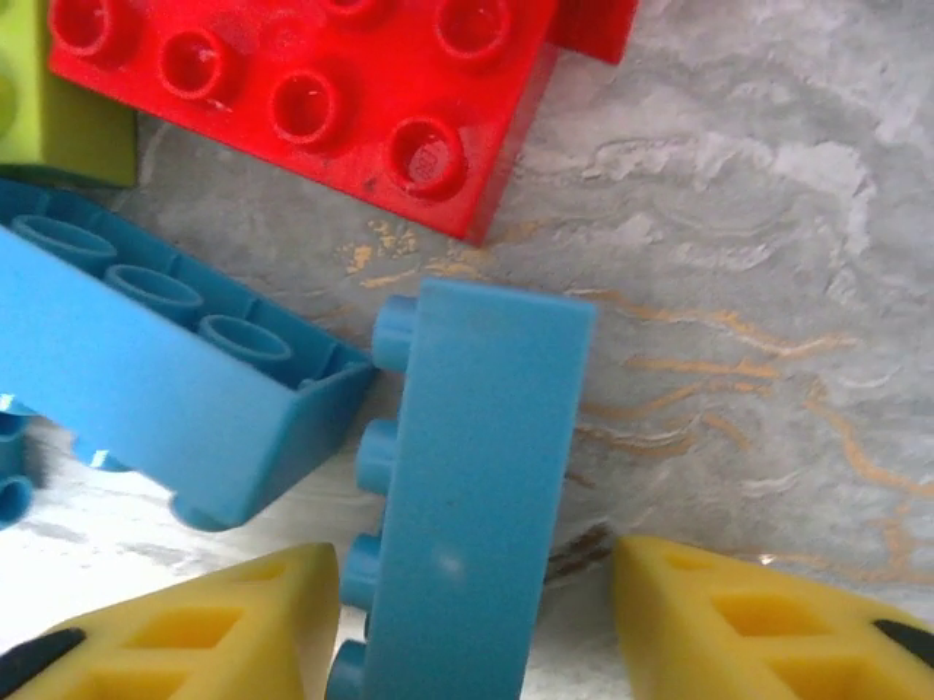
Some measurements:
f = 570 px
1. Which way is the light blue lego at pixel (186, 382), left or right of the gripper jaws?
left
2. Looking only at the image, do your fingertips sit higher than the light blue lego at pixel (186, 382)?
no
